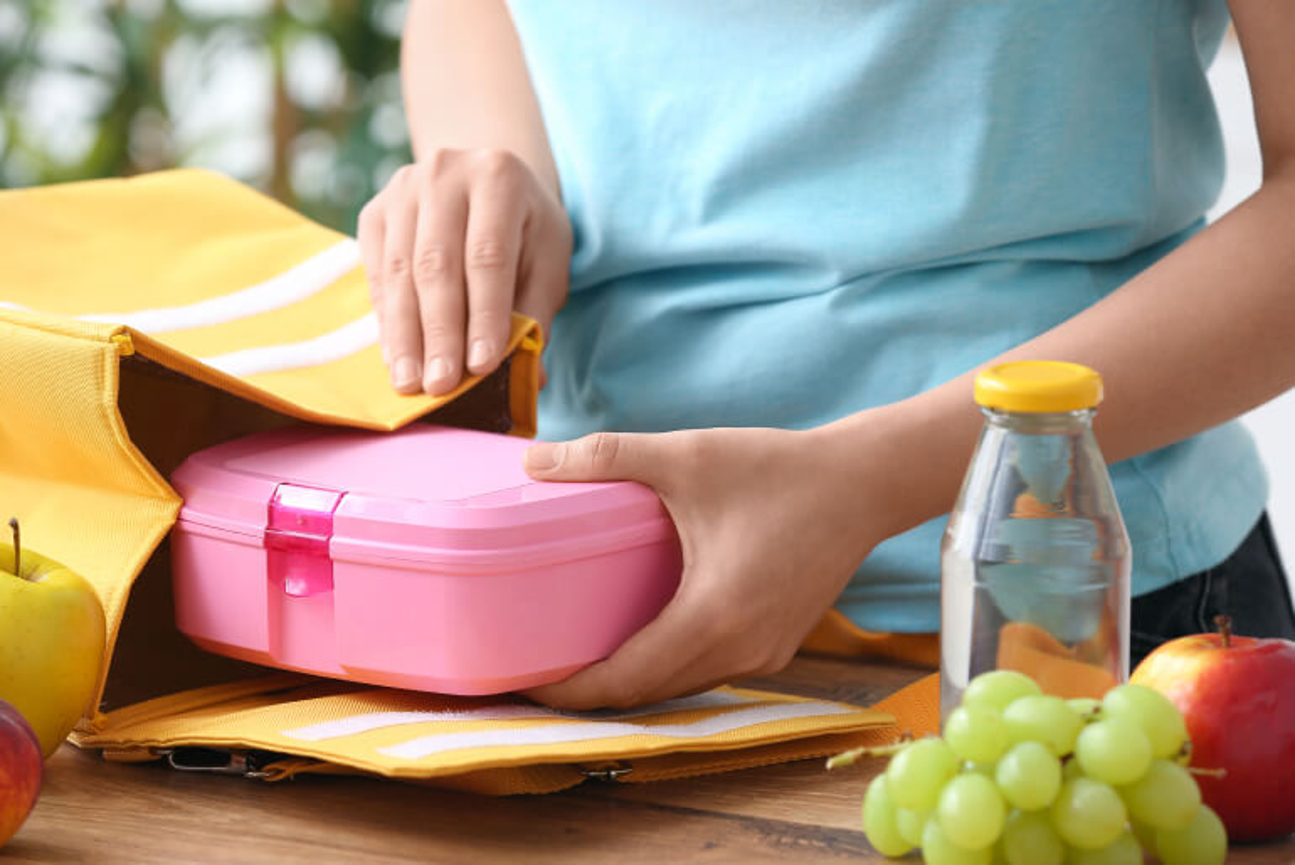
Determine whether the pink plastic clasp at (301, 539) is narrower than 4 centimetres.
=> Yep.
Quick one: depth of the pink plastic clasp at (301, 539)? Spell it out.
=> Eighty-two centimetres.
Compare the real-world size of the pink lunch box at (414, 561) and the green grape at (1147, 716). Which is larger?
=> The pink lunch box.
